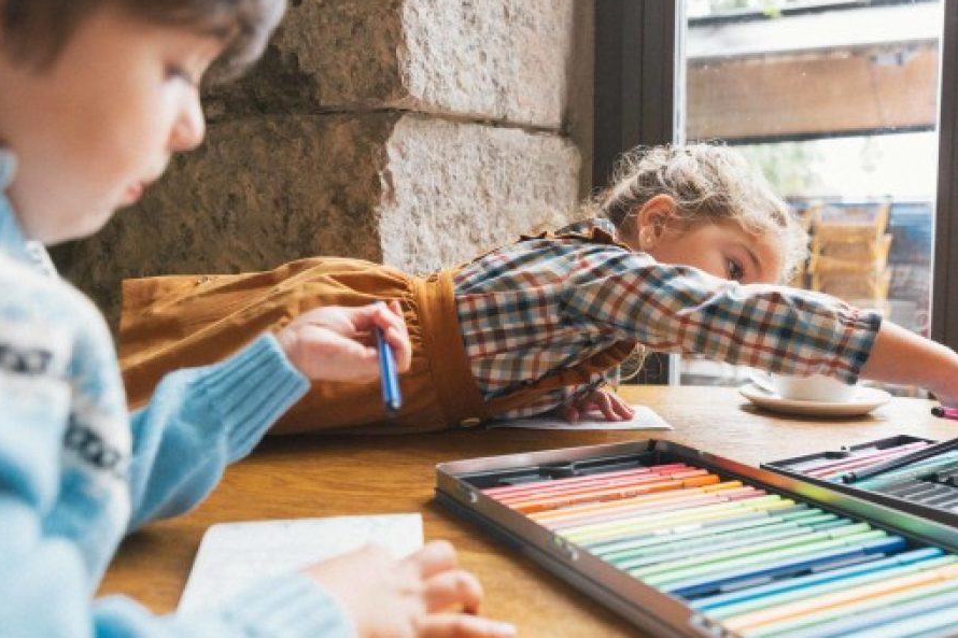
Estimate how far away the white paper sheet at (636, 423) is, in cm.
105.6
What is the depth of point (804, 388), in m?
1.122
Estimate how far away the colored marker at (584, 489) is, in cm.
69.6
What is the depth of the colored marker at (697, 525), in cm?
59.2
